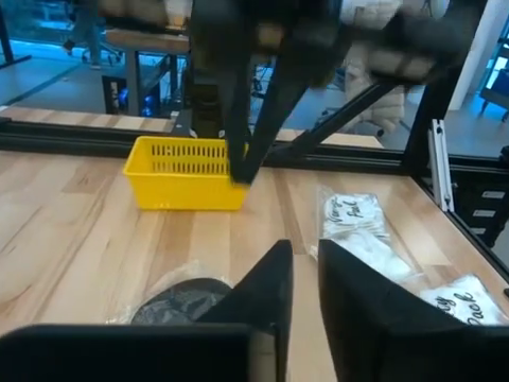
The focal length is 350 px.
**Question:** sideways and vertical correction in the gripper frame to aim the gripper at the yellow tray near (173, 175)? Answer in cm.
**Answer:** Left by 13.3 centimetres, down by 6.1 centimetres

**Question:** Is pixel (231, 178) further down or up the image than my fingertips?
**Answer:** Up

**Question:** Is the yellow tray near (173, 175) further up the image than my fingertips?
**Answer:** Yes

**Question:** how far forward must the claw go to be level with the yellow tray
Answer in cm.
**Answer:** Approximately 28.7 centimetres

